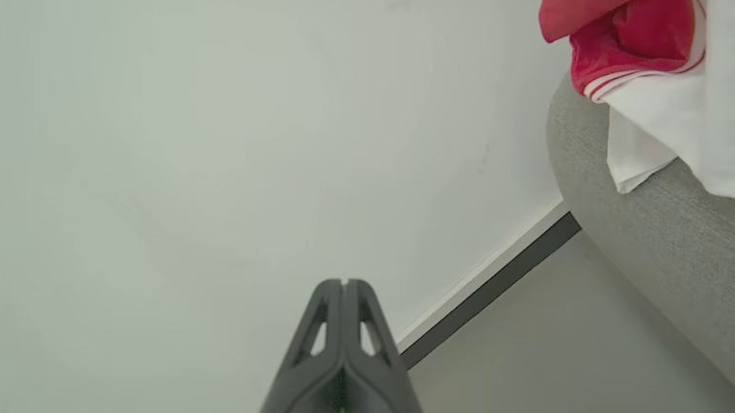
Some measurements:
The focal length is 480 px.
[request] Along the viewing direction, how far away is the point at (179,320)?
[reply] 76.4 cm.
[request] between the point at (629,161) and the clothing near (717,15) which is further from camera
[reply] The point at (629,161).
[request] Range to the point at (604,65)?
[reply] 27.6 cm.
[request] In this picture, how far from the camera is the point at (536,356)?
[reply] 67.3 cm.
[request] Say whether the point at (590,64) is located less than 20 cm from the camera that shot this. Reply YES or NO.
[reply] NO.
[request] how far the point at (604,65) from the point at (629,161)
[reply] 6.4 cm.
